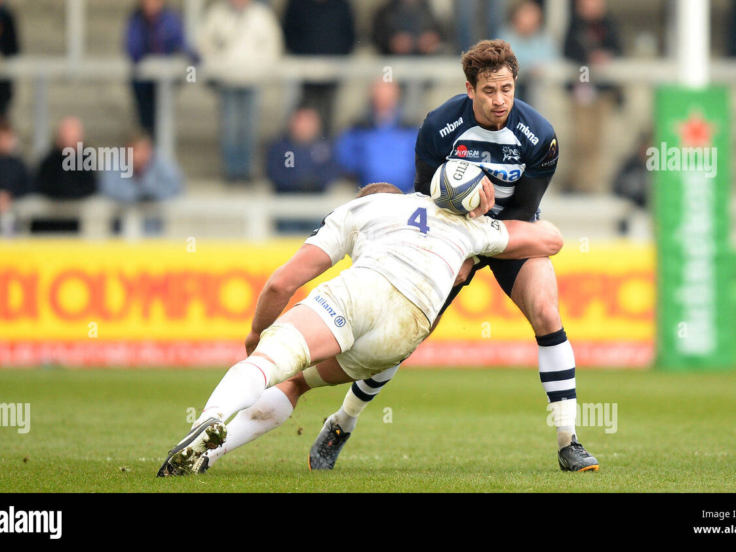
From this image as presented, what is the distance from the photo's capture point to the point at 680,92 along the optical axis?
1375cm

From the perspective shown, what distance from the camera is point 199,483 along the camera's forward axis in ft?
18.3

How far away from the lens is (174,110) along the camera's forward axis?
16203 millimetres

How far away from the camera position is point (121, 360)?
47.8 ft

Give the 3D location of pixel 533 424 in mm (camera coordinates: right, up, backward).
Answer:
(1247, -1117, -9074)

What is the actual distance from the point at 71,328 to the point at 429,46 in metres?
5.99

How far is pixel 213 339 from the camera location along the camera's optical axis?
14.5m

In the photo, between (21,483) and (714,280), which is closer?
(21,483)

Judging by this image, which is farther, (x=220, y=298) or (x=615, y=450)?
(x=220, y=298)

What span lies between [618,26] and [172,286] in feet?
31.7

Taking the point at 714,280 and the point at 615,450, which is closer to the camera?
the point at 615,450

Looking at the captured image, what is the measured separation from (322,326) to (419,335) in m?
0.52

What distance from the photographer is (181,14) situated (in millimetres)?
18536

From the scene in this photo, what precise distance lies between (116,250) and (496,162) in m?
8.80

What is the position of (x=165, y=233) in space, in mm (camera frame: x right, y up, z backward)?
(-2536, 530, -15186)

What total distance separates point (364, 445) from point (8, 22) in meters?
10.4

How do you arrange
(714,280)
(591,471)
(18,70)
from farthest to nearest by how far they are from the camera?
(18,70) > (714,280) > (591,471)

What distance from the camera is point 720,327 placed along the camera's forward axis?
1371cm

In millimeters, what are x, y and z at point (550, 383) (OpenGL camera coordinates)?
(1013, -596, -6706)

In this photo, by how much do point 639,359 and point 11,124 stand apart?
892cm

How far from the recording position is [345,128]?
53.0 feet

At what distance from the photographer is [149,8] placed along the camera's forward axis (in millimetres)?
15777
